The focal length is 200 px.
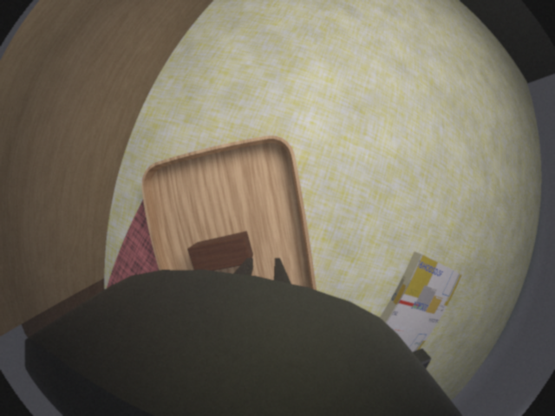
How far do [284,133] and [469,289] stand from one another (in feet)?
1.51

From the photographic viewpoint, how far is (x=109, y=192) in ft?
1.74

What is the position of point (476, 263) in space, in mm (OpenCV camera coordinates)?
(396, 111, 244)

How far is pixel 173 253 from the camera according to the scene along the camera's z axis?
0.701 ft

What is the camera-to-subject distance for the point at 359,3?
204 mm

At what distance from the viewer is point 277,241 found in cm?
21.8

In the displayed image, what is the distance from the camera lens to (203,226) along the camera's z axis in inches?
8.40

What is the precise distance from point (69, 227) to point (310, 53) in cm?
73.6

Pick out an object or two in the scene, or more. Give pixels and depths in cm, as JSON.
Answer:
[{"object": "block", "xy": [221, 252], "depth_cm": 18.3}, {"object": "book", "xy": [420, 300], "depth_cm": 21.8}, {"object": "tray", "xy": [231, 205], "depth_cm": 21.3}]

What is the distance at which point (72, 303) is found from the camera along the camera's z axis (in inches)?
42.85

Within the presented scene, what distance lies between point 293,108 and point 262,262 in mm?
181

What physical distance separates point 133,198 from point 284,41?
0.952ft

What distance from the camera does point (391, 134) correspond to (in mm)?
221

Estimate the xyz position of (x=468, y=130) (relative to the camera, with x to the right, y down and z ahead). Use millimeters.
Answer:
(353, -143, 227)

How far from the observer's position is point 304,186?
0.721ft
